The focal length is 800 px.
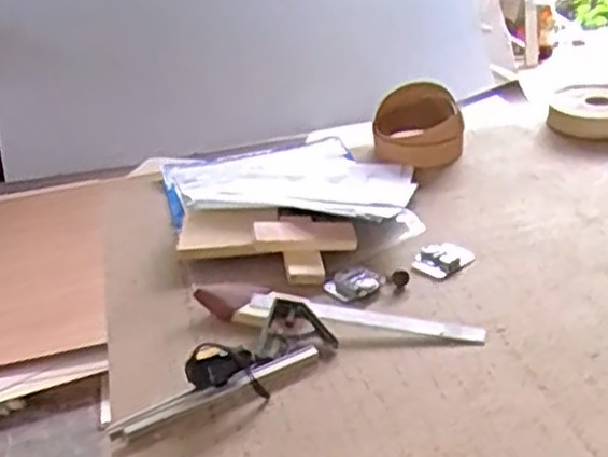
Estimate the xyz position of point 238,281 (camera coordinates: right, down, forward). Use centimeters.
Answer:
(-9.5, 7.7, 115.9)

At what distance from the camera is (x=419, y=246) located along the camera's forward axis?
1.22 meters

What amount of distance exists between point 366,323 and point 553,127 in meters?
0.76

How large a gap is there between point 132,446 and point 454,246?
57.5 centimetres

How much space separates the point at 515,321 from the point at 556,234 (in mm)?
261

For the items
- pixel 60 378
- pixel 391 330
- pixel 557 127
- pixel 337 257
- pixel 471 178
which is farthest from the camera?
pixel 60 378

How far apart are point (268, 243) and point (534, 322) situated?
40.1 centimetres

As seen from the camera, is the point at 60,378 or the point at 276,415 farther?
the point at 60,378

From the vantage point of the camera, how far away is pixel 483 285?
112.2 cm

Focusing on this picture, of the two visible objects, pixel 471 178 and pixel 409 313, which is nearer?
pixel 409 313

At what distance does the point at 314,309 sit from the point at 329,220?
0.748 ft

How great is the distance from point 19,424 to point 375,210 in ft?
4.63

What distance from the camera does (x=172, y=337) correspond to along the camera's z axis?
105.1cm

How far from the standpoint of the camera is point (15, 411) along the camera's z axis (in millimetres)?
2243

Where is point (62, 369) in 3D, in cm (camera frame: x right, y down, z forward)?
(-69.1, 40.3, 229.4)

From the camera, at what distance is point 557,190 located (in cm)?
137.3

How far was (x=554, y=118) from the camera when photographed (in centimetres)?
160.6

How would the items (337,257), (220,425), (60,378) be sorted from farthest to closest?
1. (60,378)
2. (337,257)
3. (220,425)

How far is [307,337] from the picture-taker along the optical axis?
3.349ft

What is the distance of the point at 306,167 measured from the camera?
153.1cm

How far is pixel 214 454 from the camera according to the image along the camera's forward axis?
85.6cm

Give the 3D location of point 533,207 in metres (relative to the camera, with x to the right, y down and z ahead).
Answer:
(0.380, -0.035, 1.333)

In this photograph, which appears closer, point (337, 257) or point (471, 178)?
point (337, 257)
